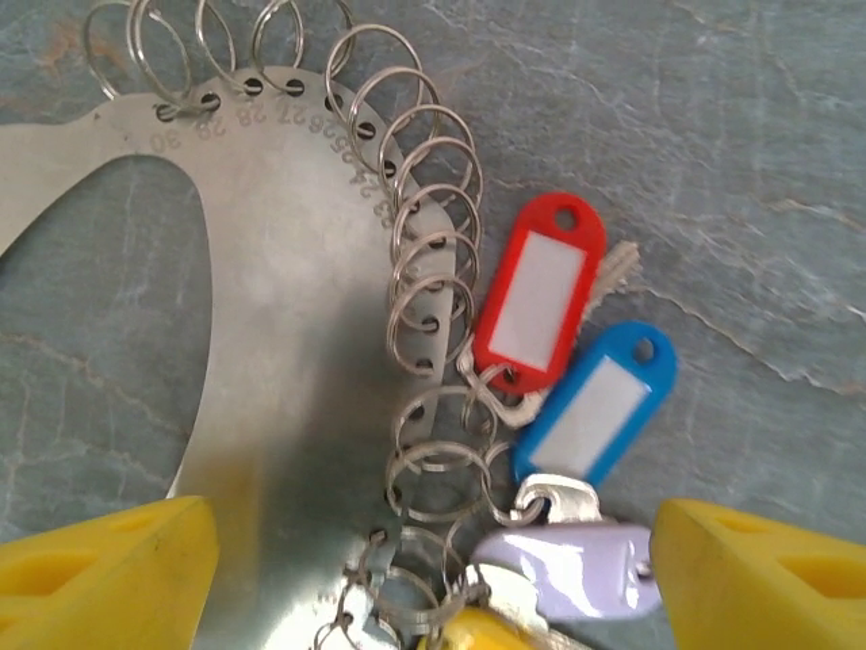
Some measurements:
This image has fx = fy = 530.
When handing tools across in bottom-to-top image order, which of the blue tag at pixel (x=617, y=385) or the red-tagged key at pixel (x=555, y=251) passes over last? the red-tagged key
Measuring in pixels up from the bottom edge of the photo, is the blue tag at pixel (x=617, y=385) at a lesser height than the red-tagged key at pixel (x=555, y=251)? yes
